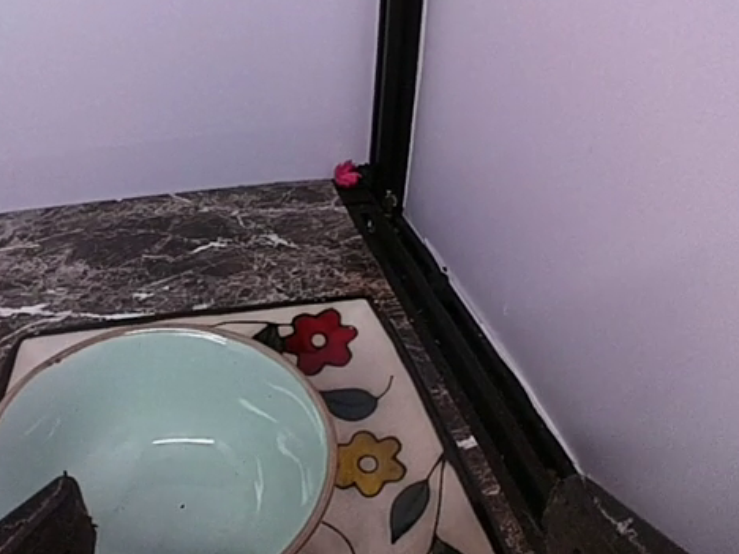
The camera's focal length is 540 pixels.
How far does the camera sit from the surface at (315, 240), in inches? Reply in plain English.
The depth of the surface at (315, 240) is 15.7 in.
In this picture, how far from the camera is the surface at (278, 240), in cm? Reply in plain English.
Seen from the camera, the surface at (278, 240) lies at a depth of 39.4 cm.
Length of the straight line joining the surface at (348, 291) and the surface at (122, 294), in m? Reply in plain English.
The real-world distance between the surface at (348, 291) and the surface at (122, 294) is approximately 0.149 m.
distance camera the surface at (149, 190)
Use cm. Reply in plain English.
The camera is separated from the surface at (149, 190) by 46.7 cm.
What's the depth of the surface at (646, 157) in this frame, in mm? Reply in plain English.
The surface at (646, 157) lies at roughly 227 mm from the camera.
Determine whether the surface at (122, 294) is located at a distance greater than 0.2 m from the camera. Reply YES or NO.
YES
